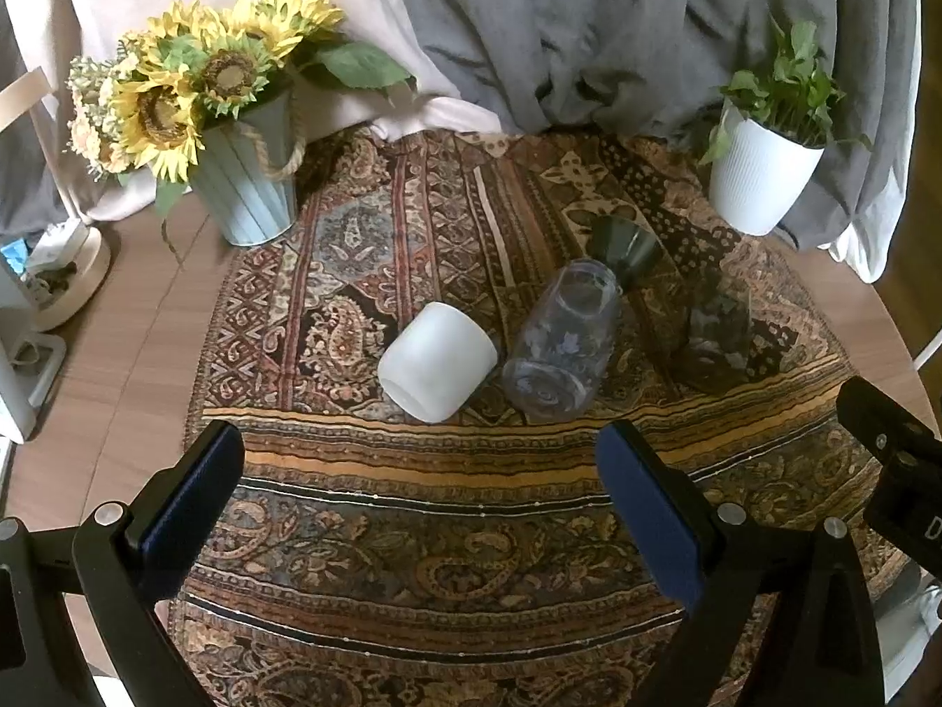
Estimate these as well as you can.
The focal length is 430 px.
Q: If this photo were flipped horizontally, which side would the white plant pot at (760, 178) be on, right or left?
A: left
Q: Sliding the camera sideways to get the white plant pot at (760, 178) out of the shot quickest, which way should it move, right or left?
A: left
